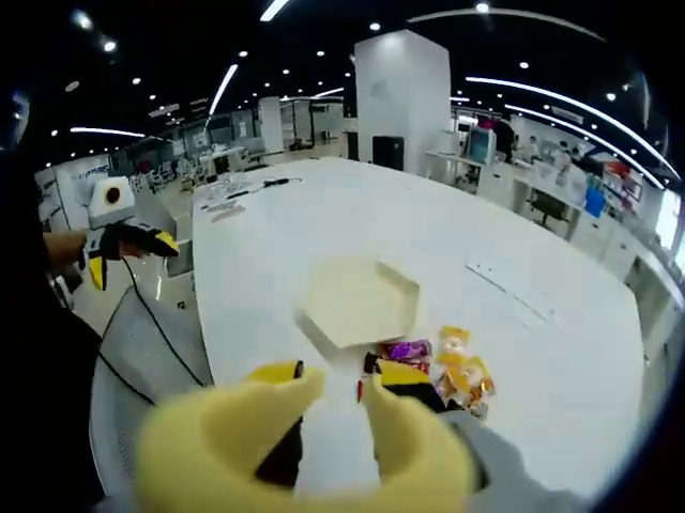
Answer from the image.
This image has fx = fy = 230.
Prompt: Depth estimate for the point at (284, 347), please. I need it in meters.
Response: 0.33 m

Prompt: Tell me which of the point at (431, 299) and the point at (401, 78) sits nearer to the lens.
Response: the point at (431, 299)

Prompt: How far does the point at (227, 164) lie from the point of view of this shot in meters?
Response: 4.62 m

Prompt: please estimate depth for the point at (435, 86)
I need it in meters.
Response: 2.22 m

